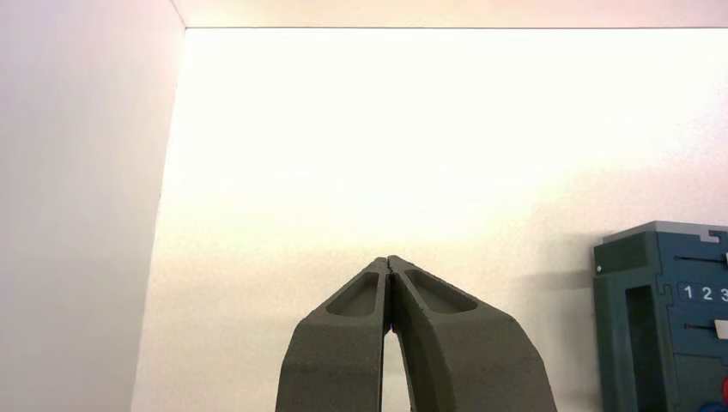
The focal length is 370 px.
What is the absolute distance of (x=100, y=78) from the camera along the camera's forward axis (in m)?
0.34

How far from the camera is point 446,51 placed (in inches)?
19.15

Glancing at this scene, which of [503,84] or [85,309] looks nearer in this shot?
[85,309]

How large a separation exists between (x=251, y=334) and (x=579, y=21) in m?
0.56

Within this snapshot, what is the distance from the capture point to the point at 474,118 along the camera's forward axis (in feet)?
1.50

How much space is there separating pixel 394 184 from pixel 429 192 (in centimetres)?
4.2

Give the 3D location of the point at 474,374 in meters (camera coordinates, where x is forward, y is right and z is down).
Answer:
(0.069, 0.021, 0.031)

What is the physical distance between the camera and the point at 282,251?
16.04 inches

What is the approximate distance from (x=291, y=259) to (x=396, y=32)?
1.079 feet

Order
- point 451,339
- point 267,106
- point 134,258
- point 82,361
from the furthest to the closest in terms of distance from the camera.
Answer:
point 267,106
point 134,258
point 82,361
point 451,339

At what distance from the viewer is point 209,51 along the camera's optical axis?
0.49m

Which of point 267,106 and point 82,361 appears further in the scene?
point 267,106

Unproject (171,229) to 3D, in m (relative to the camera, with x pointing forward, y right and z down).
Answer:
(0.415, -0.215, 0.025)

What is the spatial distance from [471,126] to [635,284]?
238 mm

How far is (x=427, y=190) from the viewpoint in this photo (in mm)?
428

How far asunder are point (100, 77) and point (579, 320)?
532 mm

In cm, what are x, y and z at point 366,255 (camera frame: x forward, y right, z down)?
(40.6, 0.4, 5.2)

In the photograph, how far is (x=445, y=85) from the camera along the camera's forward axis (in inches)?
18.54

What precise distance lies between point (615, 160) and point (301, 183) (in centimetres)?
37.4

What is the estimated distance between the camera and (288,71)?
18.76 inches

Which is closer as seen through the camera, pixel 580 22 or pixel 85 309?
pixel 85 309

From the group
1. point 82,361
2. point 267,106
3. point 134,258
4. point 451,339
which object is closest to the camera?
point 451,339

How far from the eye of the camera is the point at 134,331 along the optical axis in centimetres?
37.5
